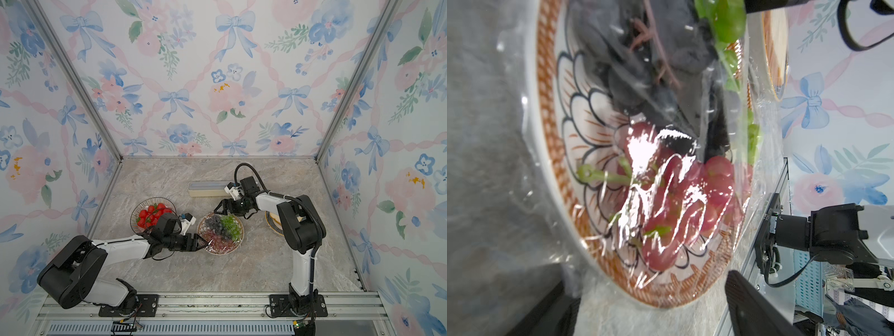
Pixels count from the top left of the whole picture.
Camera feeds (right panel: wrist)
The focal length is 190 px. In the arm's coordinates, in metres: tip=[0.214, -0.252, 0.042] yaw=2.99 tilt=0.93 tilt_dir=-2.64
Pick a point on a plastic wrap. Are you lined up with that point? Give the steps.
Plastic wrap: pixel (652, 186)
Spot straight below the gripper: (619, 260)
Gap right in the picture: about -0.002 m
Gap up in the picture: about 0.043 m
Picture right, in the arm's axes = (cos(yaw), sin(yaw)) = (cos(2.99), sin(2.99)) = (-0.989, 0.151)
Picture up, in the arm's axes = (-sin(yaw), cos(yaw)) = (-0.151, -0.989)
Move = gap right * picture right + gap up * picture up = -0.002 * (-0.989, 0.151) + 0.043 * (-0.151, -0.989) = (-0.005, -0.043) m
Goal = tip + move = (0.214, -0.252) + (-0.005, -0.043) = (0.209, -0.295) m
Distance to move = sqrt((-0.005)^2 + (-0.043)^2) = 0.043 m
Lined up (within 0.02 m)? 0.043 >= 0.02, so no
